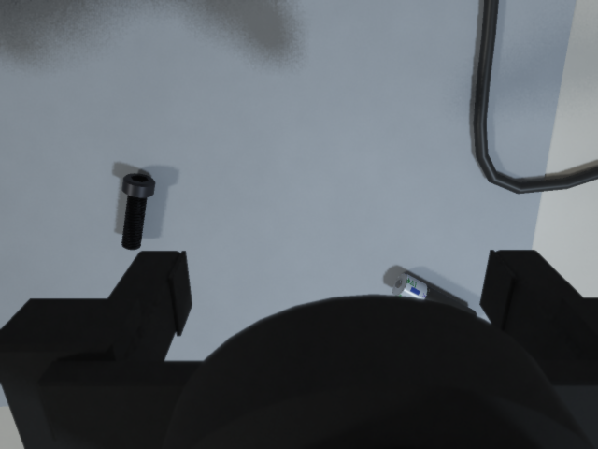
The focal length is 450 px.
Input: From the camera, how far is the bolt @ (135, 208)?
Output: 22.9 cm
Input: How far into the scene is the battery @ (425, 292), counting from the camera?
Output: 25.1 cm
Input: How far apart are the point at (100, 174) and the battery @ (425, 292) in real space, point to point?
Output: 18.5 cm
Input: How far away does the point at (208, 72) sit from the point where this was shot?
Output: 21.3 cm
